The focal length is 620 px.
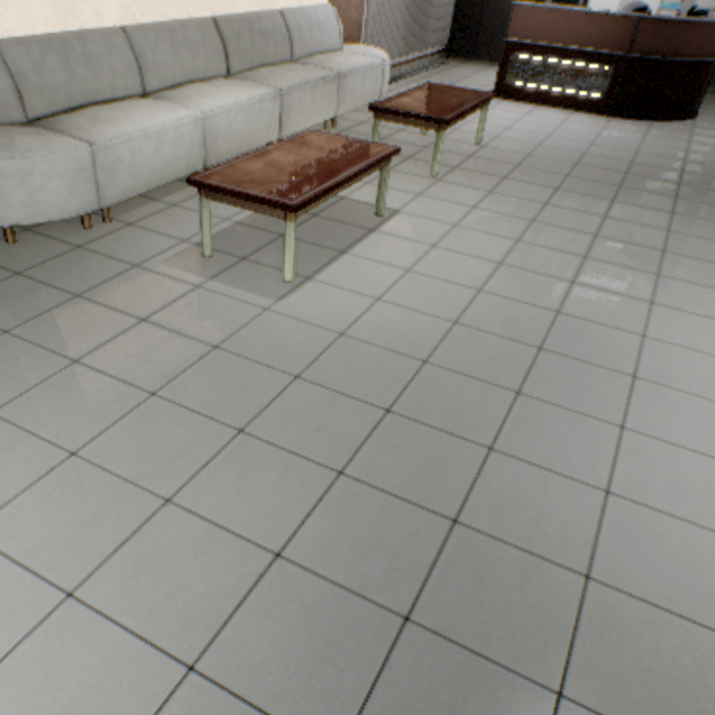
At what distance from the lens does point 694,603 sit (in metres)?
2.22

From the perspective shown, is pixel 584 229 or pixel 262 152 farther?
pixel 584 229

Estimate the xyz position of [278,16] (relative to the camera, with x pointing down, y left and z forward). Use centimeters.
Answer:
(-364, 89, 685)

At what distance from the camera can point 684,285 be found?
177 inches

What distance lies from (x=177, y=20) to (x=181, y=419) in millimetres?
4397

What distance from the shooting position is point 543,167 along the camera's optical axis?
666cm

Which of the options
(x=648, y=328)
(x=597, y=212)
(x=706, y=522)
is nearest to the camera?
(x=706, y=522)

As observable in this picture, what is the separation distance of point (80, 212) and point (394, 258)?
220 centimetres

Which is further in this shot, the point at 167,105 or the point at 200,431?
the point at 167,105

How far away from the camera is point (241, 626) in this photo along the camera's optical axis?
1928 millimetres

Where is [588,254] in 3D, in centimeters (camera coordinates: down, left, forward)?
(-75, -169, 480)

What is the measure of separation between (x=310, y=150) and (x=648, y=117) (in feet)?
20.4

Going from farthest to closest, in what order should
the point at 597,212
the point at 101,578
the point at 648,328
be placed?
the point at 597,212 > the point at 648,328 > the point at 101,578

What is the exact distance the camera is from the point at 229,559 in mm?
2143

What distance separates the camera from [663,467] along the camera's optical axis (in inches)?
111

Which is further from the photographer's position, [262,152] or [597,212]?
[597,212]

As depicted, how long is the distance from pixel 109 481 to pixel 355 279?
7.23ft

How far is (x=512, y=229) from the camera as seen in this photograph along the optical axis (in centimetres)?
510

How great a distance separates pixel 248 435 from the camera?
2.71 m

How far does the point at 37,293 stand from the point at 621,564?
3.32m

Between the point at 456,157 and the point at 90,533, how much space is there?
5639mm

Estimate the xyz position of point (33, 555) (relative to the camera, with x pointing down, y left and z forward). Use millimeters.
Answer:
(696, 1139, 2059)

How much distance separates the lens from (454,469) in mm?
2665
